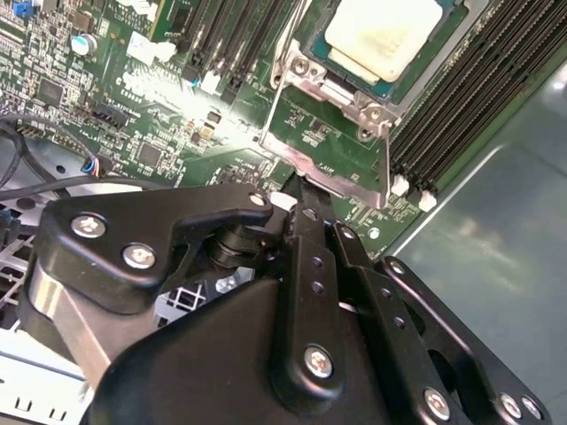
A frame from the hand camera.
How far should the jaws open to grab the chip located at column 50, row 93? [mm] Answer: roughly 13 millimetres
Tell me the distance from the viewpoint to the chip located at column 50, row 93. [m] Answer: About 0.18 metres from the camera.
